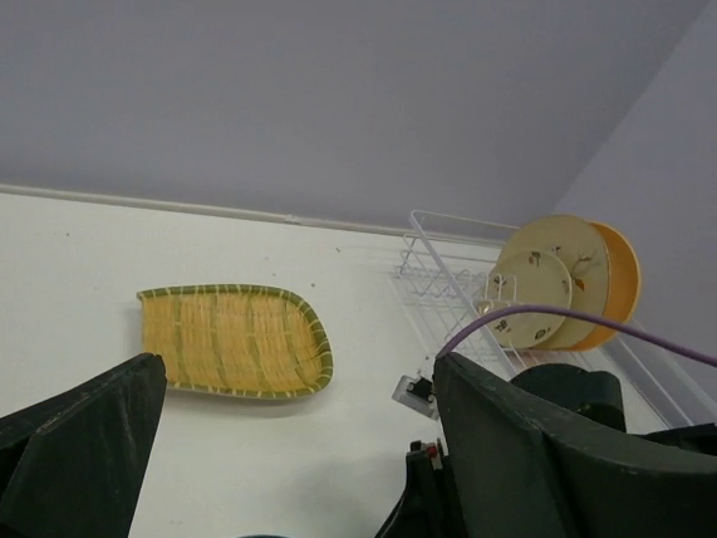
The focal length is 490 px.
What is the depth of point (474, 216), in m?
0.968
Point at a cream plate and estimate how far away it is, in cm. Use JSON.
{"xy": [529, 277], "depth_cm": 74.2}
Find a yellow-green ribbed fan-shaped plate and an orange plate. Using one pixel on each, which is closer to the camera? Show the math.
Yellow-green ribbed fan-shaped plate: at (235, 340), depth ≈ 56.4 cm
Orange plate: at (625, 275), depth ≈ 65.6 cm
Compare the depths: 56.4 < 65.6
Answer: yellow-green ribbed fan-shaped plate
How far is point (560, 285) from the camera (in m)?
0.694
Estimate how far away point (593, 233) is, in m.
0.651
